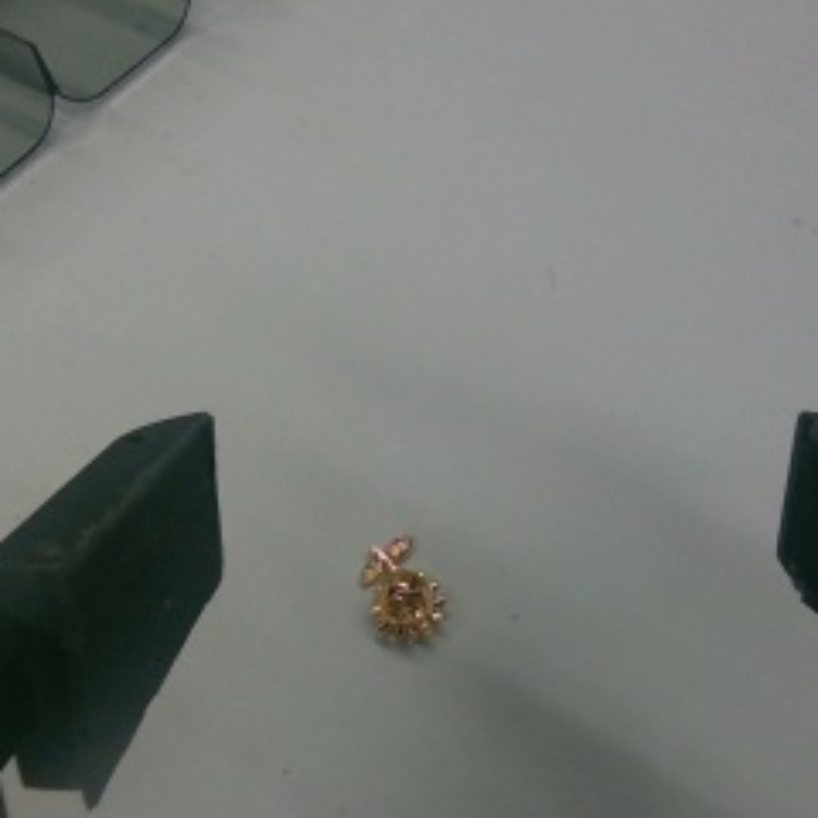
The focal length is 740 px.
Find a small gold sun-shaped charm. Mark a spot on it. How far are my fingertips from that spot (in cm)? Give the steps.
Where the fingertips would meet: at (490, 451), depth ≈ 11.2 cm
Small gold sun-shaped charm: at (400, 601), depth ≈ 14.8 cm
Forward = object depth − fingertip depth = 14.8 − 11.2 = 3.6 cm
Right of the fingertips ≈ -1.5 cm
Down from the fingertips ≈ 3.2 cm
Distance = √(forward² + right² + down²) = √(3.6² + (-1.5)² + 3.2²) = 5.0 cm
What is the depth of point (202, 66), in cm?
22.9
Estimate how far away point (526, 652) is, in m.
0.14
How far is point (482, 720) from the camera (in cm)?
13.9
